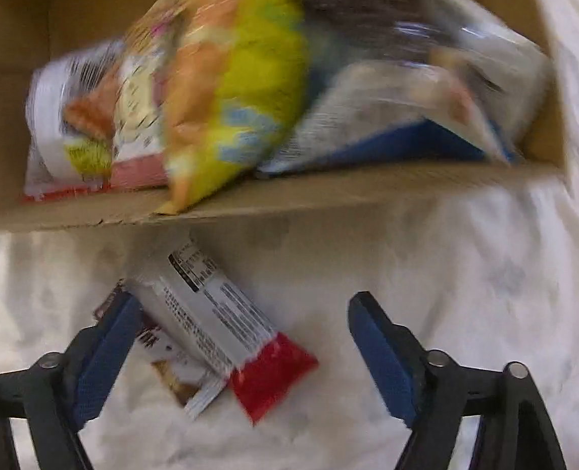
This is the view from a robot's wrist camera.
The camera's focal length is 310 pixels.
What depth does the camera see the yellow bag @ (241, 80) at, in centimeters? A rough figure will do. About 8 cm from the camera.
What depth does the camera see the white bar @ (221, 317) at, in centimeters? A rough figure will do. About 14 cm from the camera.
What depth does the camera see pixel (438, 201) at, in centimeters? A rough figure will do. About 15 cm from the camera.
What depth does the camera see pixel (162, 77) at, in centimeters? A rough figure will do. About 11 cm from the camera.
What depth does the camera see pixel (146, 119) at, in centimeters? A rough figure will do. About 11 cm from the camera.
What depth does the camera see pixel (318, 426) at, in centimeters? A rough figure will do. About 13 cm from the camera.
